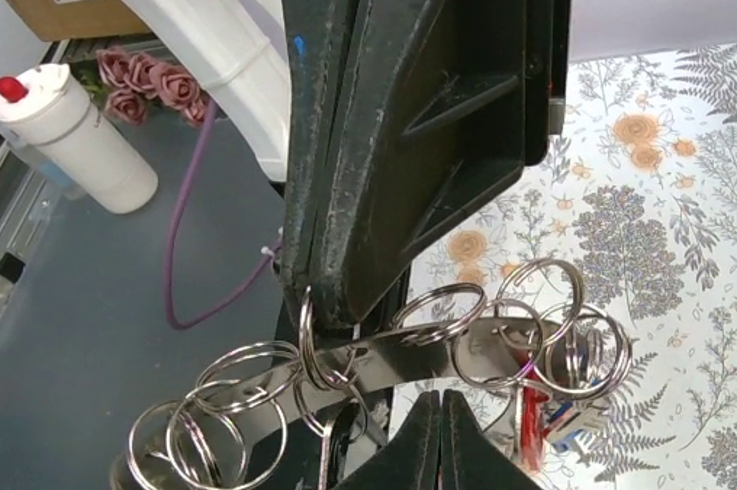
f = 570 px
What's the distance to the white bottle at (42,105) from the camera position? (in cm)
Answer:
57.8
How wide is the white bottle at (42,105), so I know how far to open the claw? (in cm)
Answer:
7.6
